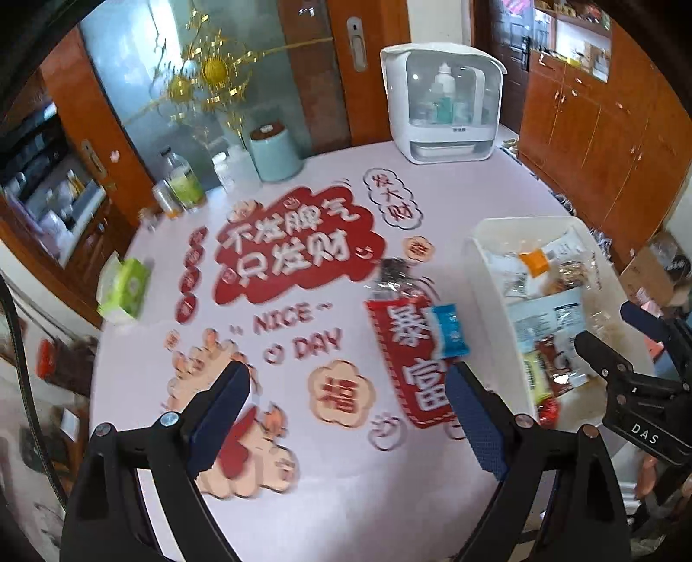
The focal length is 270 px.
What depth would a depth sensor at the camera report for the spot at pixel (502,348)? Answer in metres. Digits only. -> 0.278
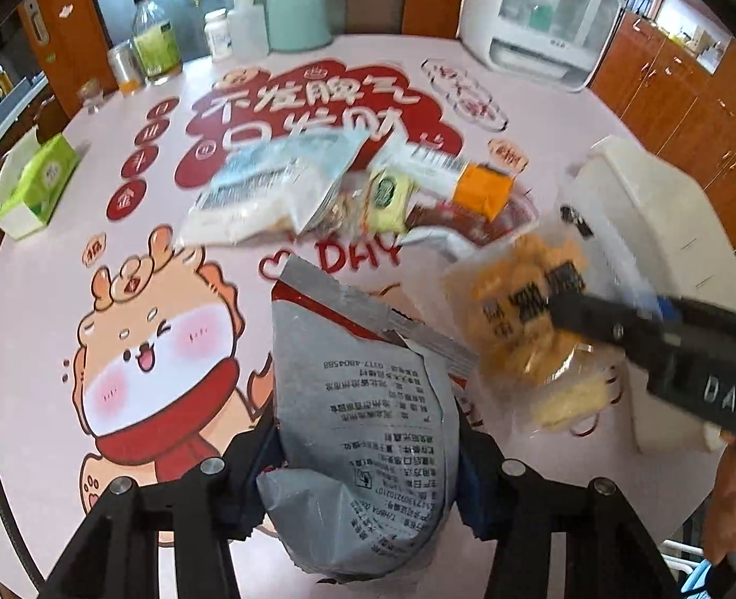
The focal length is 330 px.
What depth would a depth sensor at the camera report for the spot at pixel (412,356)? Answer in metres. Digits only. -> 0.105
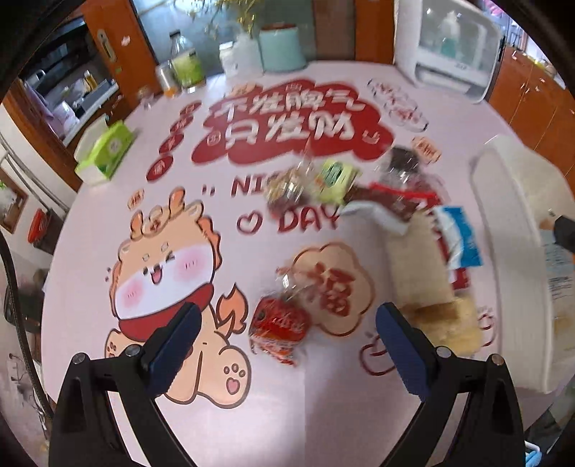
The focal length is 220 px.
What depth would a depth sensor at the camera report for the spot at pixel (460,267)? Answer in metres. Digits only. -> 0.183
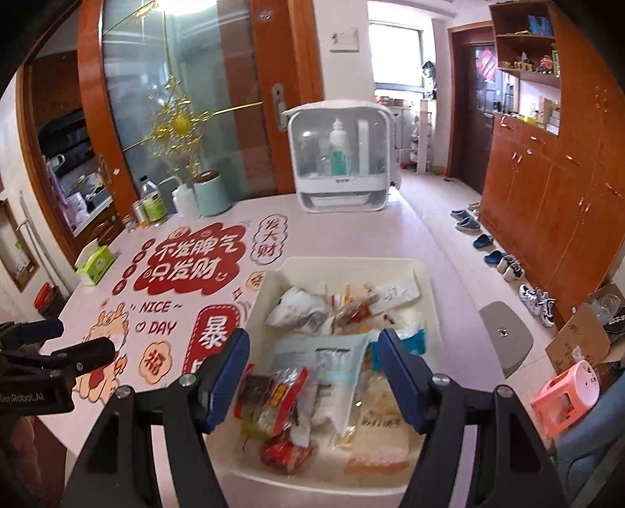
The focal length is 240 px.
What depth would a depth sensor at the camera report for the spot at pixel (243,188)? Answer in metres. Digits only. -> 0.813
